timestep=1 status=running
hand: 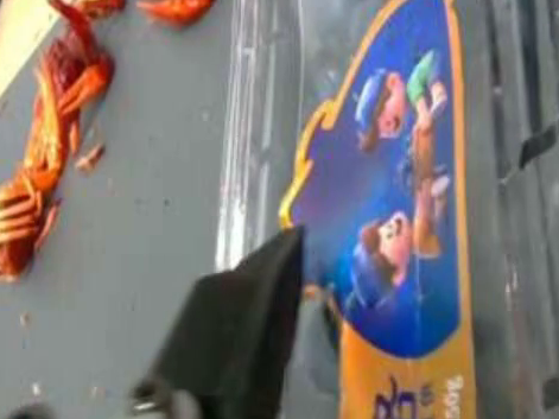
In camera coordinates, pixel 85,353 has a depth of twenty-nine centimetres.
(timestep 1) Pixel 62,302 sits thirty-three centimetres from the camera.
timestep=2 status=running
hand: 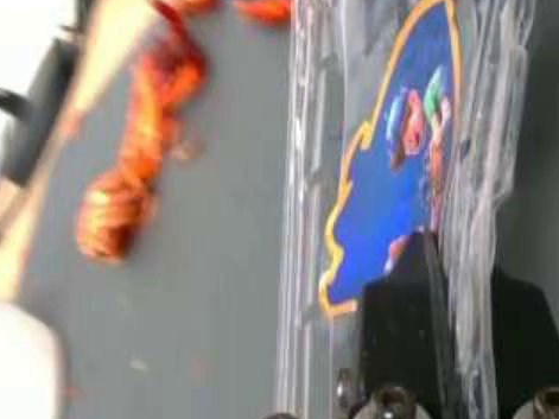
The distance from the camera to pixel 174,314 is thirty-two centimetres.
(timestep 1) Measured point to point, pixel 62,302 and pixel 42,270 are four centimetres apart.
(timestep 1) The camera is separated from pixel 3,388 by thirty-five centimetres.
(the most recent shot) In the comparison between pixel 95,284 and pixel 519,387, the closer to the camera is pixel 519,387.
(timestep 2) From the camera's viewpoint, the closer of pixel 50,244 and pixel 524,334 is pixel 524,334.
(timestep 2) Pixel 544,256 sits fifteen centimetres from the camera.
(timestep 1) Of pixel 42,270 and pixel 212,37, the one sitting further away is pixel 42,270.
